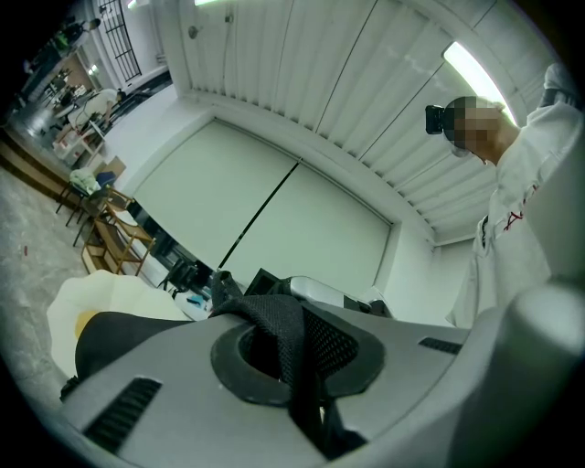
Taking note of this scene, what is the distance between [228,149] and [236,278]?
176.2 cm

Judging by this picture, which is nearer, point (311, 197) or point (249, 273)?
point (249, 273)

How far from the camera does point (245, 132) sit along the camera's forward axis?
6.050 ft

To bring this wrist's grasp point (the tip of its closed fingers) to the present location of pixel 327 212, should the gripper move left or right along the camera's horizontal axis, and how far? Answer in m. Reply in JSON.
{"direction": "right", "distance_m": 0.430}

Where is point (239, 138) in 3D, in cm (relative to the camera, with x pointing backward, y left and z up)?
(-179.6, 85.1, 145.6)

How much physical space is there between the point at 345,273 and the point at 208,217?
5.799ft

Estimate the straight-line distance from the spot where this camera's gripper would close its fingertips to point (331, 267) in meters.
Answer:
1.583

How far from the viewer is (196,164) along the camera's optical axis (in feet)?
5.091

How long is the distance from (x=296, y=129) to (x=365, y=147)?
3.206 feet

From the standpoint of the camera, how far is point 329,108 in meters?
1.306

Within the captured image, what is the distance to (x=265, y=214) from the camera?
5.191 feet

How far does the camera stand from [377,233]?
6.142 ft

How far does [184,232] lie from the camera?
1.325 m

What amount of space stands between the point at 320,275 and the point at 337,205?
3.190 feet

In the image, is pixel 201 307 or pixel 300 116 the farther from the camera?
pixel 300 116

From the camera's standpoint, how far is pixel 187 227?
4.425 ft

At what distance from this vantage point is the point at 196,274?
123.3 centimetres

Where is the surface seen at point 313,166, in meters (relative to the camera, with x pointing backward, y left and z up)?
(-1.899, -0.275, 0.971)

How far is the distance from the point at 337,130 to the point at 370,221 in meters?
1.364

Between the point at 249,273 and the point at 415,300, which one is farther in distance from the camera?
the point at 415,300

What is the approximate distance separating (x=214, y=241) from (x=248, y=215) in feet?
1.577

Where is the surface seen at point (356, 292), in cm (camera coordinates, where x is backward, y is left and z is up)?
(-157.8, -79.3, -76.4)

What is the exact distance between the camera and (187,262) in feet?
3.874

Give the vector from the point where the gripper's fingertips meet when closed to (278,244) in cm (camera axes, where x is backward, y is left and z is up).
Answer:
(-141.4, 18.6, -7.7)

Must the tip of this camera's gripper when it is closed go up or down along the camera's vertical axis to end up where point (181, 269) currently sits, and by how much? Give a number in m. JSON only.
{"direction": "down", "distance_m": 0.312}
